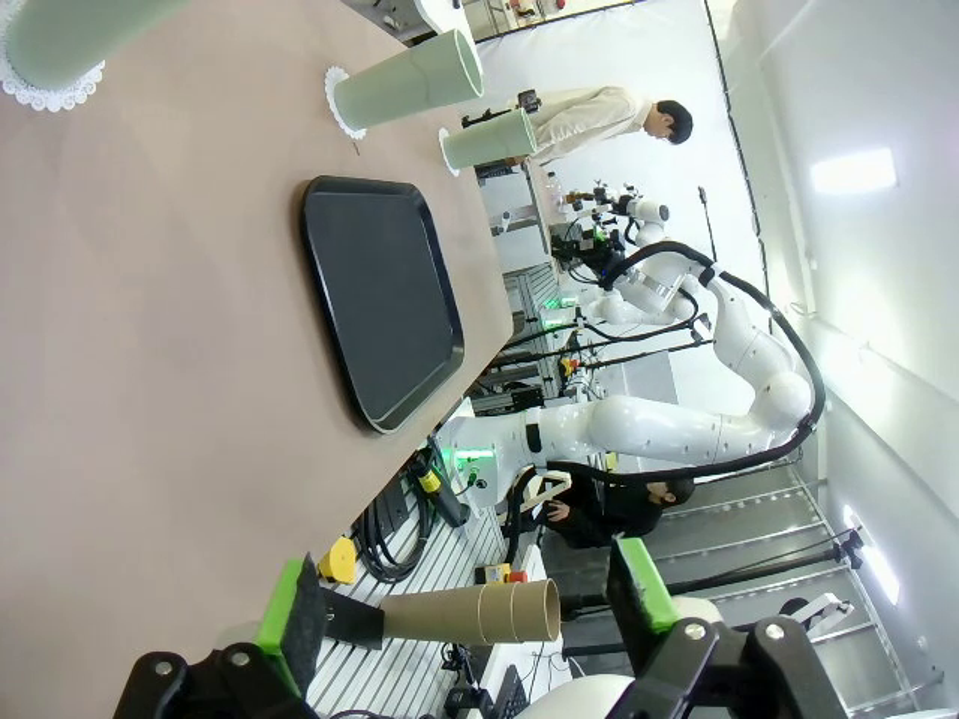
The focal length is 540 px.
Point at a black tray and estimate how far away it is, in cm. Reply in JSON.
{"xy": [367, 231], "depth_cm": 59.7}
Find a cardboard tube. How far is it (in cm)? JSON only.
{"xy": [534, 598], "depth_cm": 64.8}
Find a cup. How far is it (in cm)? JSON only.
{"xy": [438, 74], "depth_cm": 54.0}
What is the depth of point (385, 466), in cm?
53.4
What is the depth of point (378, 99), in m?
0.565
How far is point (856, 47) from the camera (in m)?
2.098
